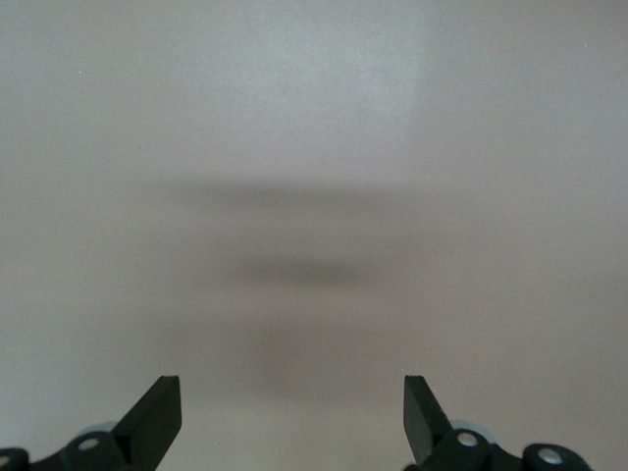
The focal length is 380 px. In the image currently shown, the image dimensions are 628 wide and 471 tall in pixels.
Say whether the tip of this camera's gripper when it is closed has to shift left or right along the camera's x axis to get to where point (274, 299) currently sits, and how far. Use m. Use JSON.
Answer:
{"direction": "left", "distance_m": 0.047}

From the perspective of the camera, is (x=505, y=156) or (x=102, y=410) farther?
(x=102, y=410)

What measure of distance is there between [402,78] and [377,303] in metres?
0.282

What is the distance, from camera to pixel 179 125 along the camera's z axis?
44.5 cm

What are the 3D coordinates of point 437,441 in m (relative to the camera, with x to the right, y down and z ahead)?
(0.036, 0.060, 0.112)

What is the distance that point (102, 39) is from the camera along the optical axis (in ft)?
1.372

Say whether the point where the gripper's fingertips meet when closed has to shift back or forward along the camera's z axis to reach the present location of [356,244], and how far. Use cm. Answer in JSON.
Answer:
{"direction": "forward", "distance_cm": 32.4}

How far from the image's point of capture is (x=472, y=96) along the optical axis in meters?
0.439

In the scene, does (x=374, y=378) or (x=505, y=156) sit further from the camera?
(x=374, y=378)

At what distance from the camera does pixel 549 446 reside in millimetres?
98

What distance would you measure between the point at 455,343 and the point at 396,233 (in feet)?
0.609

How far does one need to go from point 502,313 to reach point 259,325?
0.333 meters

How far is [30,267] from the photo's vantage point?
49.3 cm

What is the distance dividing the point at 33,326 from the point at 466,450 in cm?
60.1

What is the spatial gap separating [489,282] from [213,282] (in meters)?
0.366

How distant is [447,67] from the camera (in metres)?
0.430

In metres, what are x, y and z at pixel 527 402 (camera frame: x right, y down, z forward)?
(0.312, 0.242, 0.559)

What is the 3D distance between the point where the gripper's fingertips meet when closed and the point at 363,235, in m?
0.335

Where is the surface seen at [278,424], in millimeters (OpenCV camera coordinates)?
(-58, 276, 566)

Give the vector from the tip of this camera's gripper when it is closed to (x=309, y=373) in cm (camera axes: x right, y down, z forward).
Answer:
(0.0, 12.8, 37.7)

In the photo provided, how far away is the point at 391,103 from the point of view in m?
0.440

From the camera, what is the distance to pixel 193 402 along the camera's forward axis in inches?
21.80

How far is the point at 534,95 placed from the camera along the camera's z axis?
43.9 cm

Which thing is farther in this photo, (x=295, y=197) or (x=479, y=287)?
(x=479, y=287)

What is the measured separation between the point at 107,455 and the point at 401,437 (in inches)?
22.22
